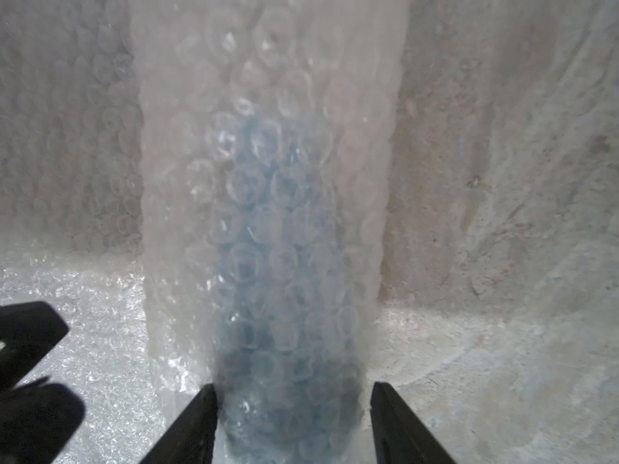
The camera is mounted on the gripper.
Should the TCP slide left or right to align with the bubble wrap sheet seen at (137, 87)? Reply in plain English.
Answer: To bring the tool in line with the bubble wrap sheet seen at (137, 87), nudge it left.
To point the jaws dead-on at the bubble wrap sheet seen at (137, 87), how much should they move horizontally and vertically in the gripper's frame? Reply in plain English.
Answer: To center the bubble wrap sheet seen at (137, 87) on the tool axis, the gripper moves 7.4 cm left and 9.4 cm up.
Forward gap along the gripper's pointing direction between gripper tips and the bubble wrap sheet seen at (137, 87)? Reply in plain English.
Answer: The gripper's remaining advance to be level with the bubble wrap sheet seen at (137, 87) is 7.4 cm.
